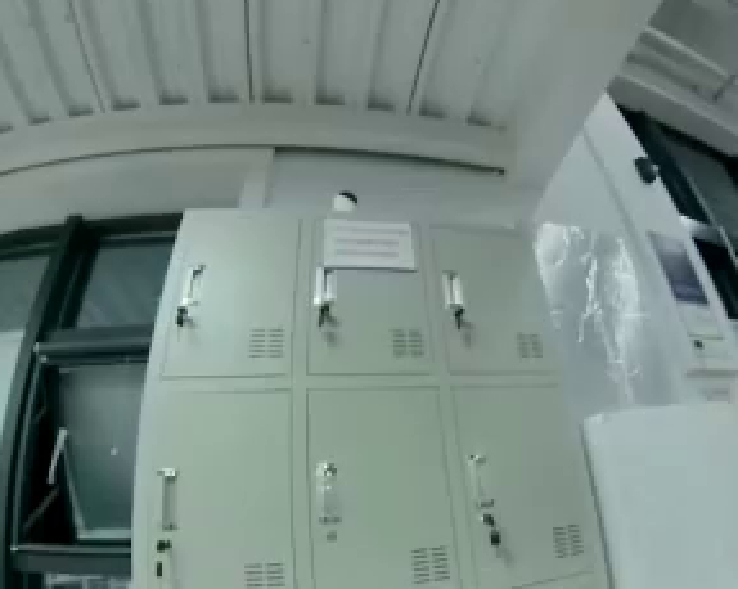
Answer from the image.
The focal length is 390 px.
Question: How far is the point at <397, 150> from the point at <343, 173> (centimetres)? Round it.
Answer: 30

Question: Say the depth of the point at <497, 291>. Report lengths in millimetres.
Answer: 985

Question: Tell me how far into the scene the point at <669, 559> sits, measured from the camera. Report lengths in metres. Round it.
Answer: 0.54

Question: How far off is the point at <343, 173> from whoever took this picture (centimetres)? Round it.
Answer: 195

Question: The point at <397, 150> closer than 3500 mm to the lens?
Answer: yes

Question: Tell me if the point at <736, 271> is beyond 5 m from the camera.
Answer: no

